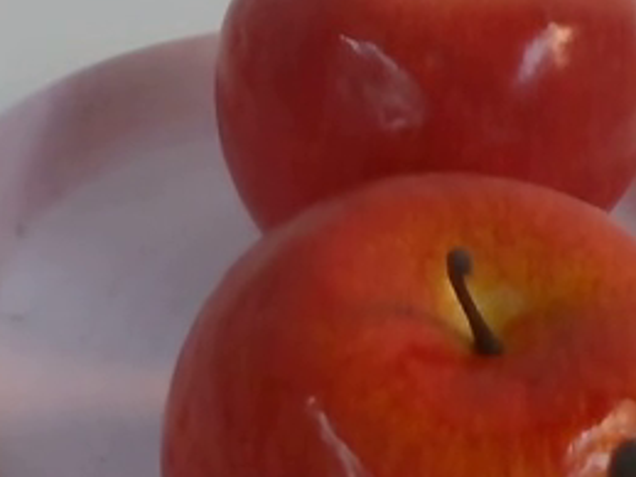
Do you think pixel (489, 57) or pixel (195, 261) is closer to the camera?
=> Pixel (489, 57)
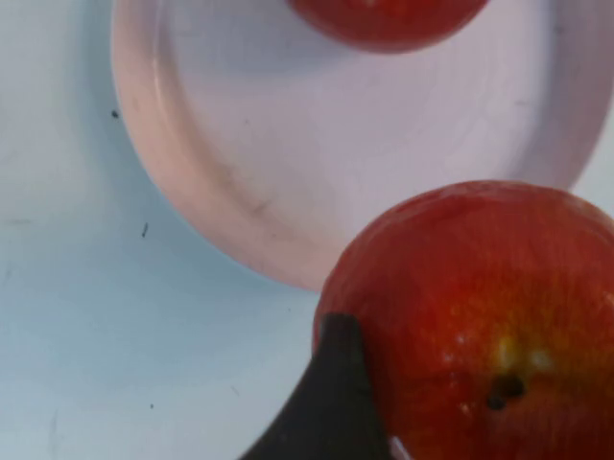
Do you think pixel (34, 235) or pixel (498, 241) is closer to the camera?
=> Pixel (498, 241)
